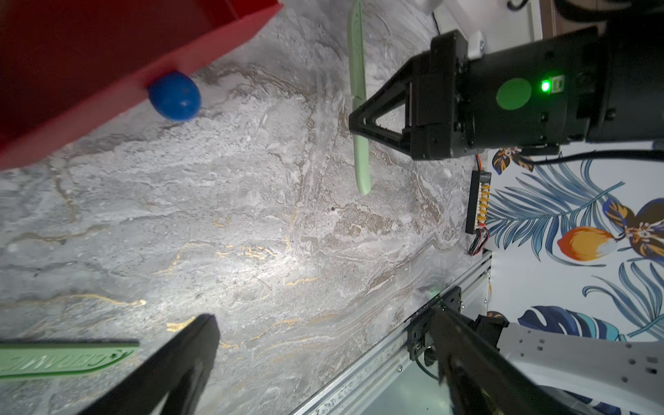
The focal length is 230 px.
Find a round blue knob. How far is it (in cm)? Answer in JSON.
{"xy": [174, 94], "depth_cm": 14.7}
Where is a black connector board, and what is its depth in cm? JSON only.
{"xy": [480, 177], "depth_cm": 53.1}
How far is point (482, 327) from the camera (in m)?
0.423
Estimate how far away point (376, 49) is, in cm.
31.3
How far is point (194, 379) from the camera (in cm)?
8.3
